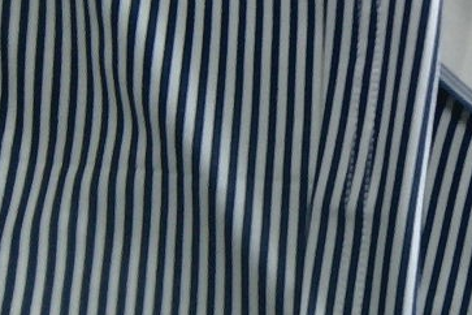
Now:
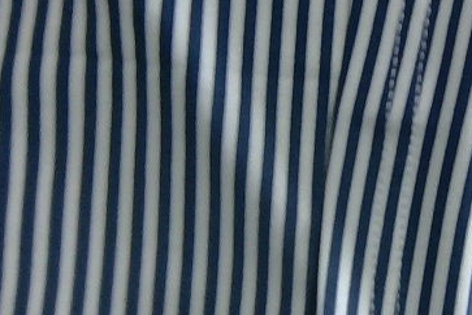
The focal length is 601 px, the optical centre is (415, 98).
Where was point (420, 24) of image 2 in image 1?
[367, 141]
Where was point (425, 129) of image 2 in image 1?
[373, 216]
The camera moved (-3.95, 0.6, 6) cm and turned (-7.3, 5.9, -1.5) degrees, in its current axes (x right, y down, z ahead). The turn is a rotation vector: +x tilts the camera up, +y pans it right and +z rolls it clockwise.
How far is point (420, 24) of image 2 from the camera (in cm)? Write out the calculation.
Match in image 1: (367, 141)
Lens distortion: small
Corrected for the turn = (367, 141) rotated by (7.3, -5.9, 1.5) degrees = (304, 62)
Disparity in x = 304 − 420 = -116 px
Pixels from centre = 304 − 415 = -111 px
Depth = (focal length × move right − pixels from centre × move ahead) ÷ disparity = (601 × (-3.95) − (-111) × 6) ÷ (-116) = (-2373.95 − (-666)) ÷ (-116) = -1707.95 ÷ (-116) = 14.7 cm
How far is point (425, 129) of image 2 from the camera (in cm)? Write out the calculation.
Match in image 1: (373, 216)
Lens distortion: small
Corrected for the turn = (373, 216) rotated by (7.3, -5.9, 1.5) degrees = (309, 137)
Disparity in x = 309 − 425 = -116 px
Pixels from centre = 309 − 415 = -106 px
Depth = (focal length × move right − pixels from centre × move ahead) ÷ disparity = (601 × (-3.95) − (-106) × 6) ÷ (-116) = (-2373.95 − (-636)) ÷ (-116) = -1737.95 ÷ (-116) = 15.0 cm
